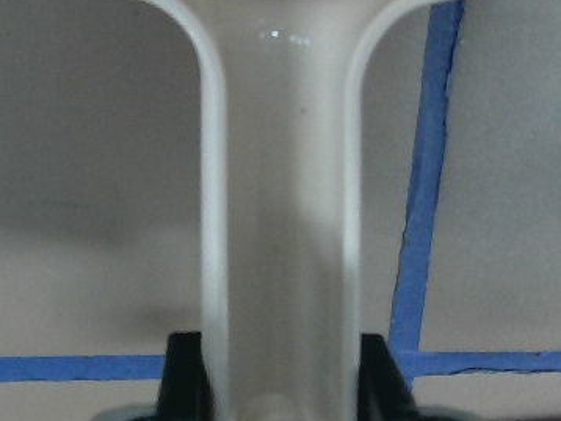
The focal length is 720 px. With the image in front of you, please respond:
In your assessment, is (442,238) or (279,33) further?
(442,238)

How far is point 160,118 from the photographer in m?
0.204

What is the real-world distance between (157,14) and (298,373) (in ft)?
0.357

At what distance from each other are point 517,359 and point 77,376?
0.140 metres

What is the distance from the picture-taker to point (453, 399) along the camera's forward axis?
241mm

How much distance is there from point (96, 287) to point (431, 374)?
0.110 meters

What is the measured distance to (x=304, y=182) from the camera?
138 millimetres

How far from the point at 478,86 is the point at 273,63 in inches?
3.80

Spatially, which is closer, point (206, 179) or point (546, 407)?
point (206, 179)

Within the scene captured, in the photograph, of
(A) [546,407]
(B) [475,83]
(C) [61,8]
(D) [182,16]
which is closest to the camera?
(D) [182,16]

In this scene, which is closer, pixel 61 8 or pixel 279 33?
pixel 279 33

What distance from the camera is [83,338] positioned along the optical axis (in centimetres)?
21.9

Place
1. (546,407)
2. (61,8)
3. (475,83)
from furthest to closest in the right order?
(546,407), (475,83), (61,8)

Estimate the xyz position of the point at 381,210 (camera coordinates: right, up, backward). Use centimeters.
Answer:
(3.0, 0.0, -22.0)

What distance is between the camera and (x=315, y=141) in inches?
5.43

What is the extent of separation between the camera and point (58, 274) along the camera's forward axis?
21.2cm

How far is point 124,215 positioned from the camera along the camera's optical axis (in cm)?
21.0

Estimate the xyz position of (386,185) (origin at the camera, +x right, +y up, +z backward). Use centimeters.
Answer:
(3.1, 0.7, -21.8)

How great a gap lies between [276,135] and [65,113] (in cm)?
8.6

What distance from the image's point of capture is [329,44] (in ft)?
0.455

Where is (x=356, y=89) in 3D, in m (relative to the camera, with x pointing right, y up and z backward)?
(0.014, 0.022, -0.136)

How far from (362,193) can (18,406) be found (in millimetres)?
126

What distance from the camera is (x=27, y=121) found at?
0.652 feet
